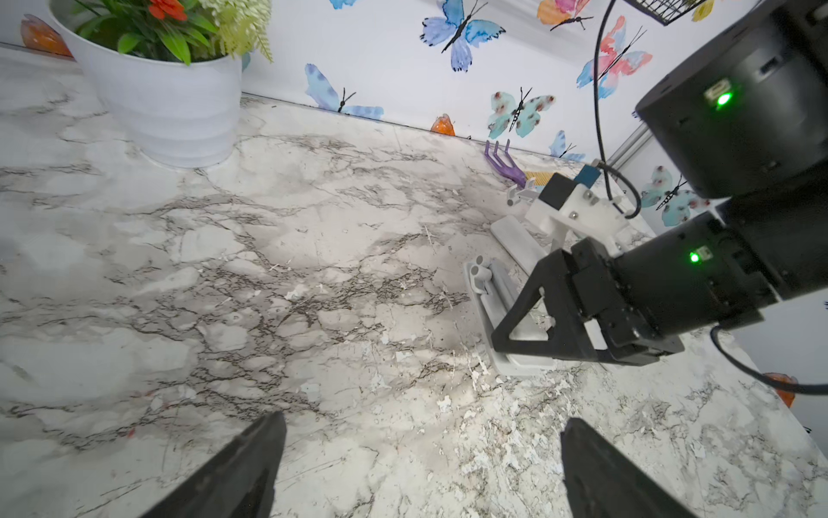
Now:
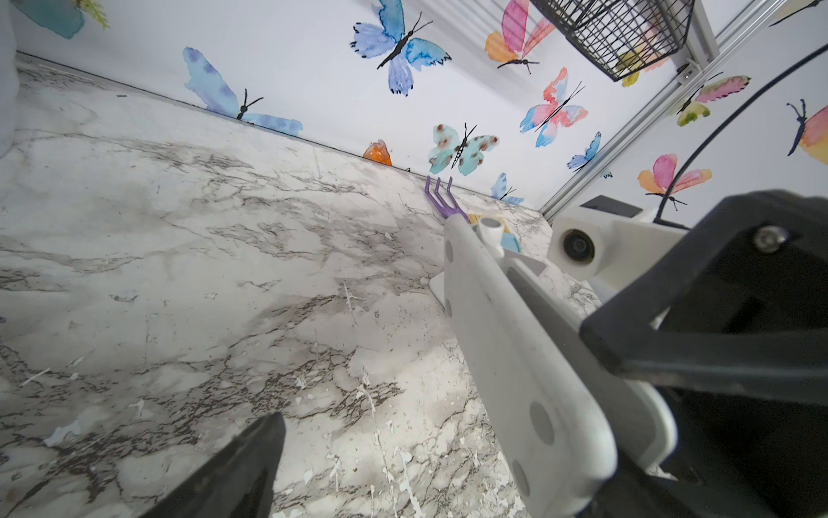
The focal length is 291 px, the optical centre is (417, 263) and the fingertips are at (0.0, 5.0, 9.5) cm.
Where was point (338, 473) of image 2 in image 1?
[431, 339]
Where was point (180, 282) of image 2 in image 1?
[327, 222]
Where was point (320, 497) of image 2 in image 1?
[421, 349]
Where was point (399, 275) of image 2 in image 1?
[466, 221]
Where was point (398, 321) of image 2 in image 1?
[466, 253]
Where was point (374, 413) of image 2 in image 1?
[452, 310]
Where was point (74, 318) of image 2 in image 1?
[282, 240]
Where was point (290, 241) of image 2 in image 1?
[386, 197]
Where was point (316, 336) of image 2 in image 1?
[409, 259]
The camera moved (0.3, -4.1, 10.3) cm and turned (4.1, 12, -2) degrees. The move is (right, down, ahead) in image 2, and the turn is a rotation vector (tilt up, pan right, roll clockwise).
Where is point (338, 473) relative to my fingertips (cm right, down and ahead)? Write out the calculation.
In image 1: (431, 339)
Lens distortion: small
Without the rotation = (431, 339) rotated by (-4.1, -12, 2) degrees = (366, 362)
Shift in y = 362 - 473 = -111 px
Pixels from centre = 362 - 263 = 99 px
Depth = (focal length × move down - pixels from centre × move ahead) / shift = (291 × (-4.1) - 99 × 10.3) / (-111) = (-1193.1 - 1019.7) / (-111) = -2212.8 / (-111) = 19.9 cm
Right of the camera ≈ -5.5 cm
Down from the camera ≈ 13.5 cm
Offset = (right, down, depth) - fingertips = (-5.5, 13.5, 19.9) - (0.0, 5.0, 9.5) = (-5.5, 8.5, 10.4) cm
Between the fingers? no
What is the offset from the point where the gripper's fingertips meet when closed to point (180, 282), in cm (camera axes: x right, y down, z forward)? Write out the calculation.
In image 1: (327, 222)
Lens distortion: small
Without the rotation = (327, 222) rotated by (-4.1, -12, 2) degrees = (257, 236)
Shift in x = 257 - 180 = 77 px
Pixels from centre = 257 - 417 = -160 px
Depth = (focal length × move right - pixels from centre × move ahead) / shift = (291 × 0.3 - (-160) × 10.3) / 77 = (87.3 - (-1648)) / 77 = 1735.3 / 77 = 22.5 cm
Right of the camera ≈ -18.5 cm
Down from the camera ≈ 1.3 cm
Offset = (right, down, depth) - fingertips = (-18.5, 1.3, 22.5) - (0.0, 5.0, 9.5) = (-18.5, -3.7, 13.0) cm
Between the fingers? no
